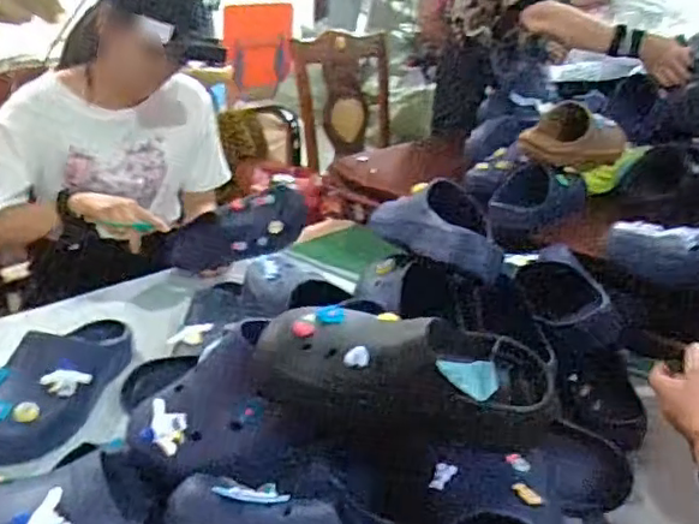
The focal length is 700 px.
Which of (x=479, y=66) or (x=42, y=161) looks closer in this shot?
(x=42, y=161)

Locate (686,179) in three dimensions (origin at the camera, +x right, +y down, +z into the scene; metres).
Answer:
(0.577, -0.141, 1.193)

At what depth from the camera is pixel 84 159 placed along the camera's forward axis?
1.215 metres

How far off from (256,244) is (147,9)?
0.438 meters

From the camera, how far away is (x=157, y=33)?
1187mm

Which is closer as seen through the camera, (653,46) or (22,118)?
(22,118)

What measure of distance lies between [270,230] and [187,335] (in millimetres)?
268

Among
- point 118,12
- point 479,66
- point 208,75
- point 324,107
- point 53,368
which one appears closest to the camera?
point 53,368

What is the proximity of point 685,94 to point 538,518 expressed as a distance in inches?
43.04

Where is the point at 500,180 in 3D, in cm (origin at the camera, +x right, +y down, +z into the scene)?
(26.3, -14.2, 121.8)

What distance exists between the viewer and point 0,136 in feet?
3.816

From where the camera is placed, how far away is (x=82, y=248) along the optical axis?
3.921ft

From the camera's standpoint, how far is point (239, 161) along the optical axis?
5.810 ft

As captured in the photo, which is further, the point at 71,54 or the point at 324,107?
the point at 324,107

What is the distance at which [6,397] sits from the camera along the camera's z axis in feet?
2.635

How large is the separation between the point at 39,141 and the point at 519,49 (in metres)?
1.011

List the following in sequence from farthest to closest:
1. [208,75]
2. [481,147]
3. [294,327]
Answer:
[208,75] > [481,147] > [294,327]

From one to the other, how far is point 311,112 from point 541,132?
102.0 cm

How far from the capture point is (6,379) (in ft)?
2.674

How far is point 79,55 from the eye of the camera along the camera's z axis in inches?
46.38

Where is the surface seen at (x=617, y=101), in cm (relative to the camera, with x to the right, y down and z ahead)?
(56.1, -33.5, 145.6)

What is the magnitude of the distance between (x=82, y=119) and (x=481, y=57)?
35.24 inches

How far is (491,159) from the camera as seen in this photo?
1.296 meters
